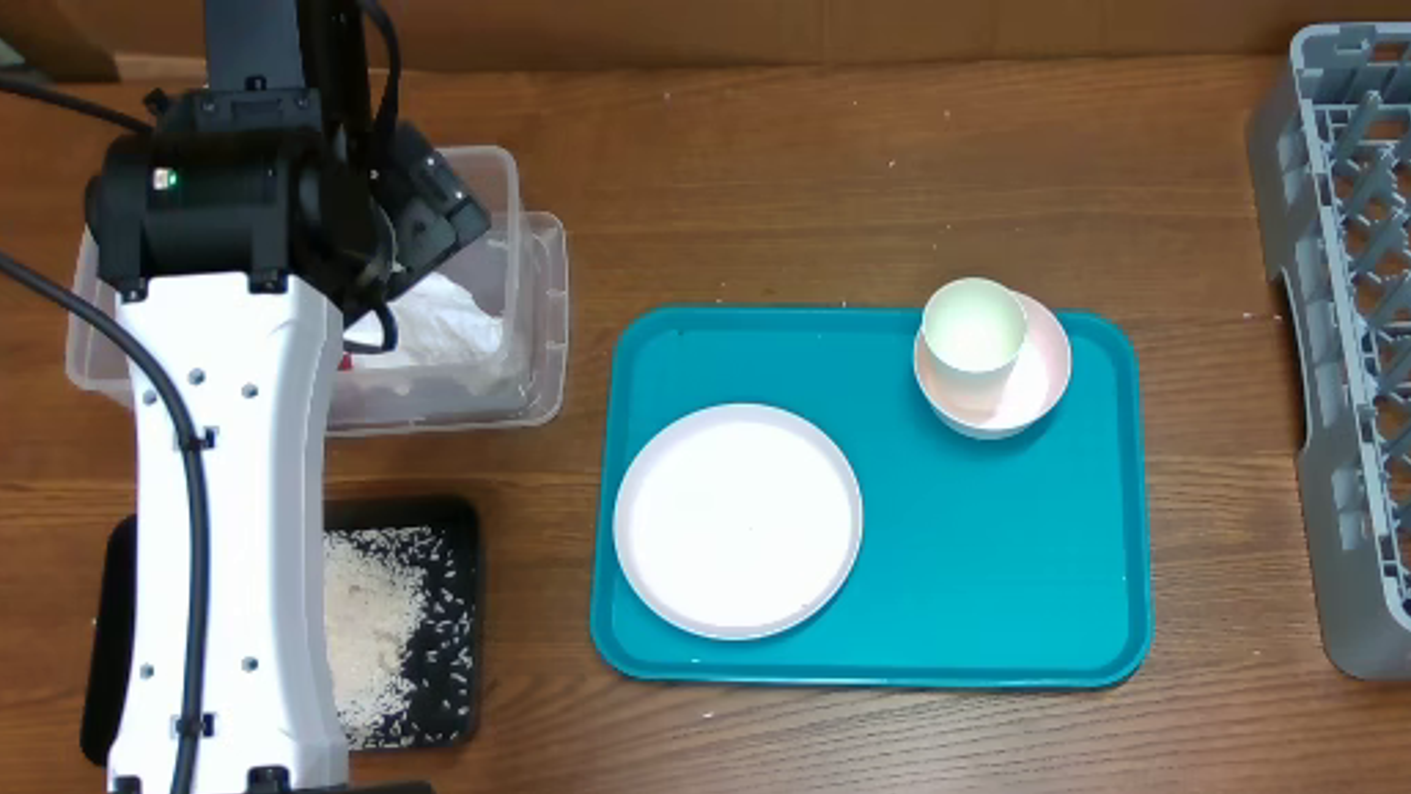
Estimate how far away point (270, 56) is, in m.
0.49
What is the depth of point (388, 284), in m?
0.63
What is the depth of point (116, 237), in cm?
43.6
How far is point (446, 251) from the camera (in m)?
0.63
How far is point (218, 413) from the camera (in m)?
0.42
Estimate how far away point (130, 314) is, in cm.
43.2
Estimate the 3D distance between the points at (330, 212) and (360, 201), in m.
0.03
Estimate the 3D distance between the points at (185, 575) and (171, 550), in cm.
1.0
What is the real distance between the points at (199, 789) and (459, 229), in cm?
34.1
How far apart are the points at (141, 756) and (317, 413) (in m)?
0.13
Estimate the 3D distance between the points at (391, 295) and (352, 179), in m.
0.15
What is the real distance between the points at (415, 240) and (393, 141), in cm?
6.0
